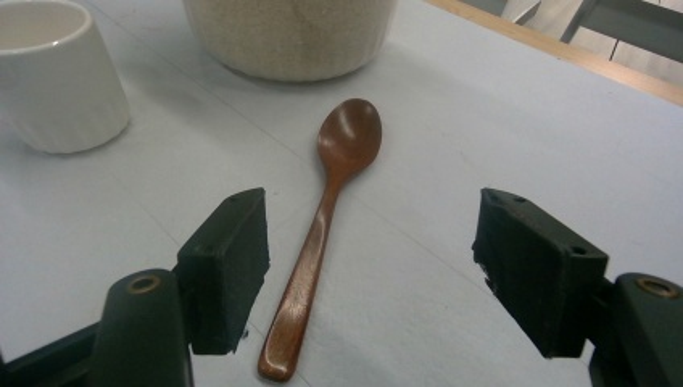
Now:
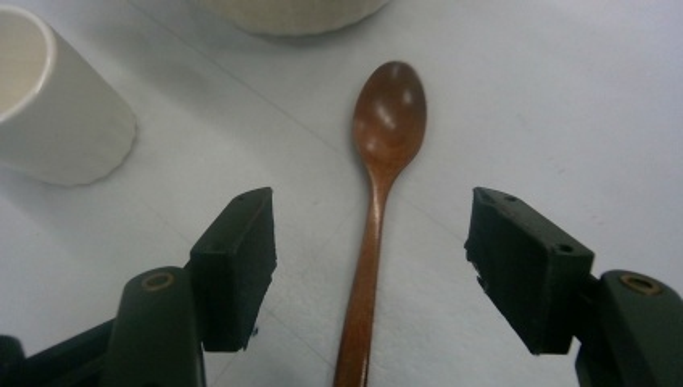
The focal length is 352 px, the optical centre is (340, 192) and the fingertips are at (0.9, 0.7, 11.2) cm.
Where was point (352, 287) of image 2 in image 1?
[296, 264]
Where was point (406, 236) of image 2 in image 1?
[355, 228]
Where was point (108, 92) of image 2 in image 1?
[115, 82]
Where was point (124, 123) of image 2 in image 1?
[120, 110]
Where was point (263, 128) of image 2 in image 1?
[241, 137]
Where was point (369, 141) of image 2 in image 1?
[330, 152]
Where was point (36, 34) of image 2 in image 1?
[80, 16]
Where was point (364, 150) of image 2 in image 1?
[325, 158]
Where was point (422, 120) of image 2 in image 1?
[378, 143]
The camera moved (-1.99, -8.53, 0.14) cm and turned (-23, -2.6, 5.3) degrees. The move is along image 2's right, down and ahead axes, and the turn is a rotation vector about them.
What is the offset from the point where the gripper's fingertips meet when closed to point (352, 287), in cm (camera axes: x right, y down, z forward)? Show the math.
Match in image 1: (296, 264)
Lens distortion: small
With the camera's turn undone = (296, 264) rotated by (23, 2.6, -5.3) degrees = (313, 124)
Shift in y = 124 - 287 = -163 px
Pixels from centre = 124 - 192 = -68 px
Depth = (focal length * move down - pixels from centre * move ahead) / shift = (352 * (-8.53) - (-68) * 0.14) / (-163) = (-3002.56 - (-9.52)) / (-163) = -2993.04 / (-163) = 18.4 cm
Right of the camera = (x - centre x) * depth / focal length = (352 - 340) * 18.4 / 352 = 0.6 cm
Down from the camera = (y - centre y) * depth / focal length = (287 - 192) * 18.4 / 352 = 5.0 cm
Offset = (right, down, depth) - fingertips = (0.6, 5.0, 18.4) - (0.9, 0.7, 11.2) = (-0.3, 4.3, 7.2) cm
Is that point where the fingertips would close? no
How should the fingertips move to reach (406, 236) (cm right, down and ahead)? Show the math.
Match in image 1: (355, 228)
Lens distortion: small
With the camera's turn undone = (355, 228) rotated by (23, 2.6, -5.3) degrees = (369, 81)
Shift in y = 81 - 236 = -155 px
Pixels from centre = 81 - 192 = -111 px
Depth = (focal length * move down - pixels from centre * move ahead) / shift = (352 * (-8.53) - (-111) * 0.14) / (-155) = (-3002.56 - (-15.54)) / (-155) = -2987.02 / (-155) = 19.3 cm
Right of the camera = (x - centre x) * depth / focal length = (406 - 340) * 19.3 / 352 = 3.6 cm
Down from the camera = (y - centre y) * depth / focal length = (236 - 192) * 19.3 / 352 = 2.4 cm
Offset = (right, down, depth) - fingertips = (3.6, 2.4, 19.3) - (0.9, 0.7, 11.2) = (2.7, 1.7, 8.1) cm
Is that point where the fingertips would close? no
